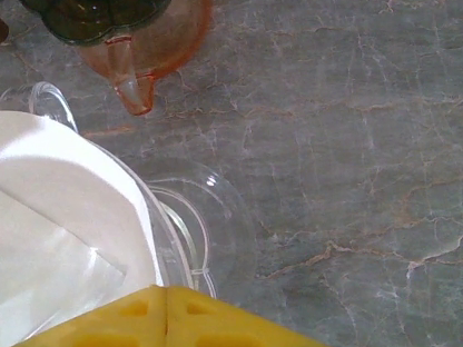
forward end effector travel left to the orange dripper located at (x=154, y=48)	23.3 centimeters
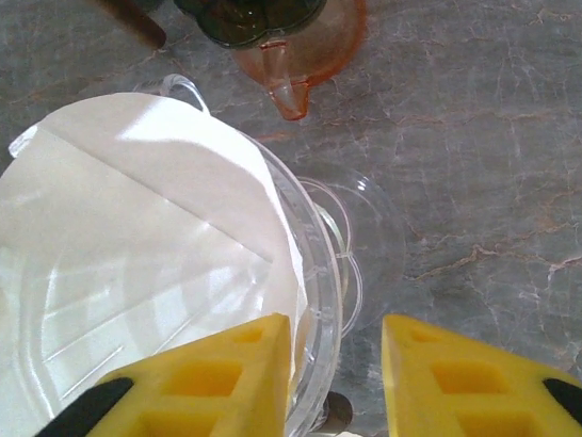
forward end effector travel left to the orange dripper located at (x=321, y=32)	24.8 centimeters
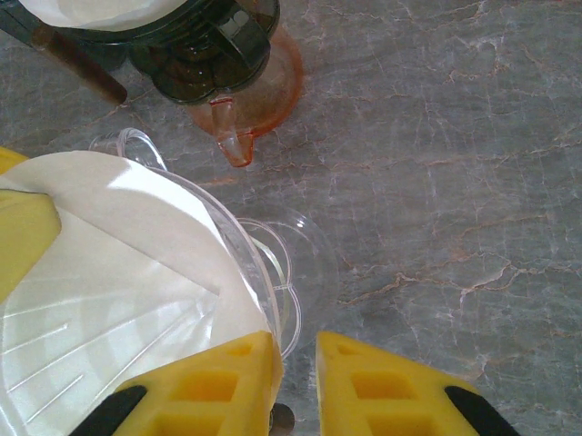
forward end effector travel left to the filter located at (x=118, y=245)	4.7 centimeters
